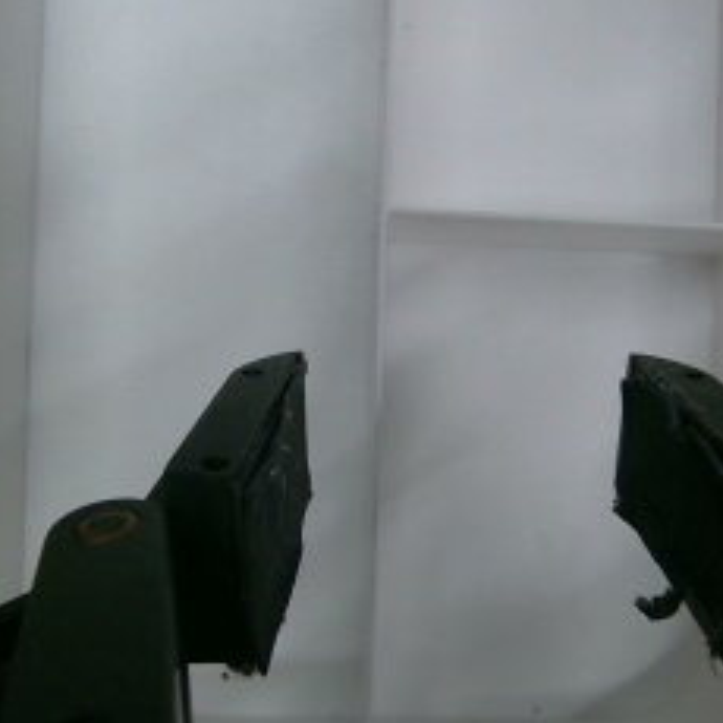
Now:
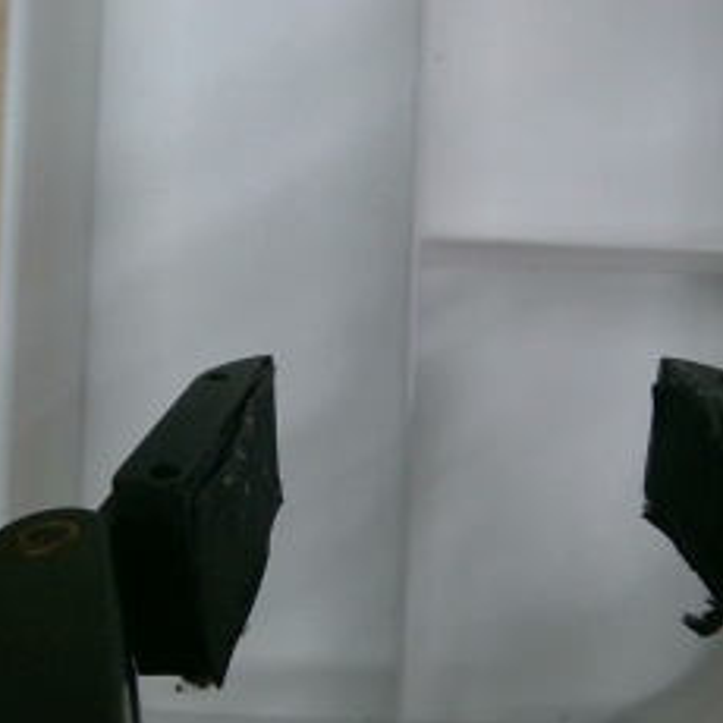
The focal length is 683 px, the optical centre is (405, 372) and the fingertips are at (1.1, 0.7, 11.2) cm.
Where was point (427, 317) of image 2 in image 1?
[396, 302]
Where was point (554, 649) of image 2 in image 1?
[524, 639]
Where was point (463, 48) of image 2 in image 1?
[433, 17]
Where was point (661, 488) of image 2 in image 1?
[629, 480]
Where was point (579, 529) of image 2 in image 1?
[550, 518]
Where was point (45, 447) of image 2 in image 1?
out of view
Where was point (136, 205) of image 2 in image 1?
[85, 183]
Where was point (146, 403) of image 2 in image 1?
[97, 393]
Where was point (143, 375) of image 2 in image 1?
[95, 362]
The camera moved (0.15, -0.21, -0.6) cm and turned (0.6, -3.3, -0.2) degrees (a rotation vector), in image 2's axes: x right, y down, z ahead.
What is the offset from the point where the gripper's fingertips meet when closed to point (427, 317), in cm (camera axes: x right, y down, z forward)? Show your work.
Match in image 1: (396, 302)
Lens distortion: small
Without the rotation = (396, 302) rotated by (-0.6, 3.3, 0.2) degrees = (436, 309)
Parallax in x = 436 - 427 = 9 px, too small to triangulate
Estimated depth ≈ 15.3 cm
Right of the camera = (x - centre x) × depth / focal length = (427 - 405) × 15.3 / 683 = 0.5 cm
Down from the camera = (y - centre y) × depth / focal length = (317 - 372) × 15.3 / 683 = -1.2 cm
From the fingertips = (right, down, depth) - fingertips = (0.5, -1.2, 15.3) - (1.1, 0.7, 11.2) = (-0.6, -1.9, 4.1) cm
Would closing now pinch that exact spot? no
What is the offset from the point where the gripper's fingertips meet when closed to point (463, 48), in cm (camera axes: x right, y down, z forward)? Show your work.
Match in image 1: (433, 17)
Lens distortion: small
Without the rotation = (433, 17) rotated by (-0.6, 3.3, 0.2) degrees = (474, 25)
Parallax in y = 25 - 48 = -23 px
Pixels from centre = 25 - 372 = -347 px
Depth = (focal length × move down - pixels from centre × move ahead) / parallax = (683 × (-0.21) - (-347) × (-0.6)) / (-23) = (-143.43 - 208.2) / (-23) = -351.63 / (-23) = 15.3 cm
Right of the camera = (x - centre x) × depth / focal length = (463 - 405) × 15.3 / 683 = 1.3 cm
Down from the camera = (y - centre y) × depth / focal length = (48 - 372) × 15.3 / 683 = -7.3 cm
From the fingertips = (right, down, depth) - fingertips = (1.3, -7.3, 15.3) - (1.1, 0.7, 11.2) = (0.2, -8.0, 4.1) cm
Would closing now pinch that exact spot? no
